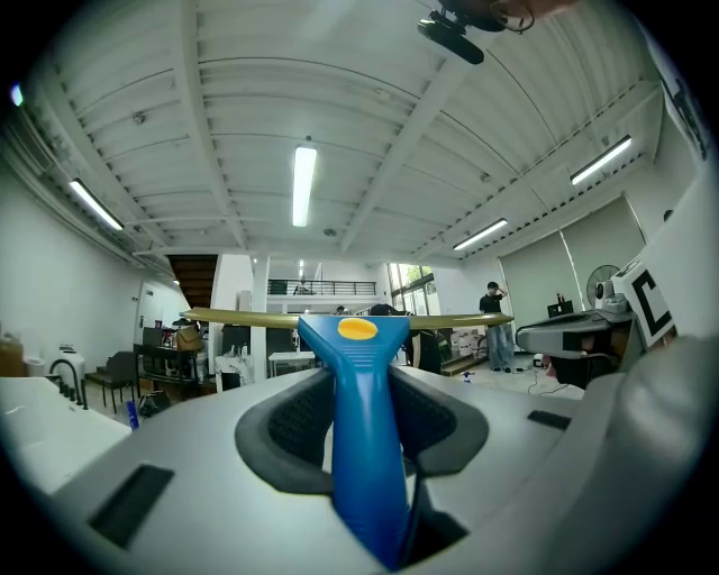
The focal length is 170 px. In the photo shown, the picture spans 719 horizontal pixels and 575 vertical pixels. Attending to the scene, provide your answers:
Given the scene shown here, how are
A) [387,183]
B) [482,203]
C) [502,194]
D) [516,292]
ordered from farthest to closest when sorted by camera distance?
[516,292], [482,203], [502,194], [387,183]

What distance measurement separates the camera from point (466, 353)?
4.035 metres

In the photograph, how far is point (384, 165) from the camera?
70.07 inches

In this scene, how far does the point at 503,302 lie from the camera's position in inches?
154.51

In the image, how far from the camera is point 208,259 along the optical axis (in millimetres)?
3199

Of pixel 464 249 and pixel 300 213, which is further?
pixel 464 249

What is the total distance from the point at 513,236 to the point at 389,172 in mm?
4176

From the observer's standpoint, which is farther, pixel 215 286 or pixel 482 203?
pixel 215 286

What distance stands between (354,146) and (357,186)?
2.087 ft

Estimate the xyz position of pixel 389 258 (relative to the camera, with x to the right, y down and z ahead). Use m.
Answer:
(0.763, -0.656, 4.225)

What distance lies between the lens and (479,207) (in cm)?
261.9

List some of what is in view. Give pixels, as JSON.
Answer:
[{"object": "blue squeegee handle", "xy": [357, 338]}]

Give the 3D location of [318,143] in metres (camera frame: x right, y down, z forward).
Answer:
(-0.437, -1.535, 1.505)

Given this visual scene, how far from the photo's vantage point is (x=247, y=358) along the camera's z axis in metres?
2.286

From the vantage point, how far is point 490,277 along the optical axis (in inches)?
167.18

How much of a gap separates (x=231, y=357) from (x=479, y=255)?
21.120 feet

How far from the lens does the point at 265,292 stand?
301.8cm

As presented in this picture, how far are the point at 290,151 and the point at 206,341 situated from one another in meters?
3.914
